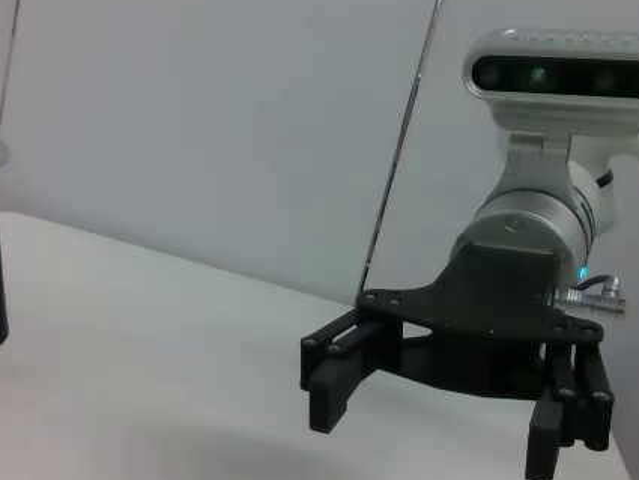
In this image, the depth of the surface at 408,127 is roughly 0.881 m.
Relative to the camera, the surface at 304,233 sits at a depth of 0.914 m.
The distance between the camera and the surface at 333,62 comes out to 0.873 m.
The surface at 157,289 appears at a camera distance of 0.800 m.
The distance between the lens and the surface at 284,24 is 0.869 m.
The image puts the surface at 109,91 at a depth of 0.902 m.
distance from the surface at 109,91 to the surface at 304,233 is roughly 0.240 m
